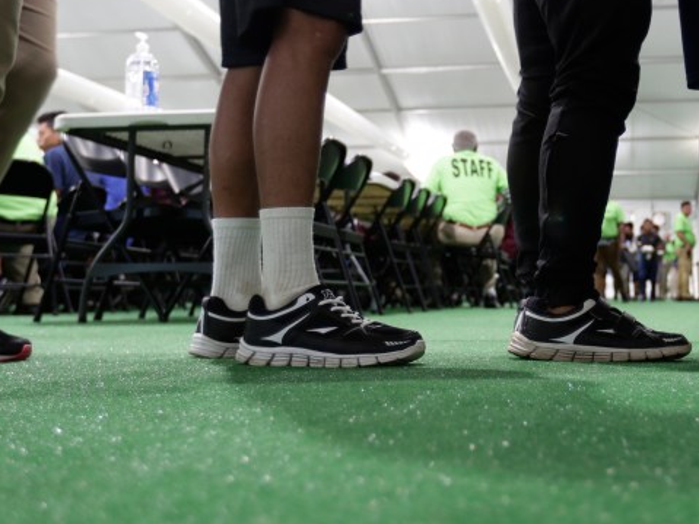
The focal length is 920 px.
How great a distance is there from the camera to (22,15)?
1667 mm

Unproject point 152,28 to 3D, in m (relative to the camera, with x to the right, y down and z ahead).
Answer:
(-2.60, -3.14, 12.65)

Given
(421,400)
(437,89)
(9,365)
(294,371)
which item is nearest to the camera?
(421,400)

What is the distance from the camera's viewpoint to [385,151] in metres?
13.9

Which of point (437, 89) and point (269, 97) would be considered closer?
point (269, 97)

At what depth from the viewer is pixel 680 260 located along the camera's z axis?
1255 cm

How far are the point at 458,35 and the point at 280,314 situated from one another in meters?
11.5

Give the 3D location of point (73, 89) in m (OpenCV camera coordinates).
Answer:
(-3.01, -1.92, 10.63)

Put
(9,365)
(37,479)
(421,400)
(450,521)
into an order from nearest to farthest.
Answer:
(450,521), (37,479), (421,400), (9,365)

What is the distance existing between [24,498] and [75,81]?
10792 mm

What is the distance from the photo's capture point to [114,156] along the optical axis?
4.42 meters

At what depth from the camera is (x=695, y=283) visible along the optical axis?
18.8m

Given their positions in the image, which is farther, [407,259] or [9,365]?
[407,259]

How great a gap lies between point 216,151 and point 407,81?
12626mm

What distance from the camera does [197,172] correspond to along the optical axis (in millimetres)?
4943

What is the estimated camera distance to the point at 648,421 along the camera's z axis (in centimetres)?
71

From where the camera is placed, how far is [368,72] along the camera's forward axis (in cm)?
1365

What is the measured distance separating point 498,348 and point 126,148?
2117 mm

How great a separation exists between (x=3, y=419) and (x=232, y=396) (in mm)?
214

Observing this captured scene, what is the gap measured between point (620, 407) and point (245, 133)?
820 mm

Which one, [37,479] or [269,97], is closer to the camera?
[37,479]

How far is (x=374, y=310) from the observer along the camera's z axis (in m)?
4.49

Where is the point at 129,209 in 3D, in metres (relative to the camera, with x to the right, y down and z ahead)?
(-0.75, -0.19, 3.32)
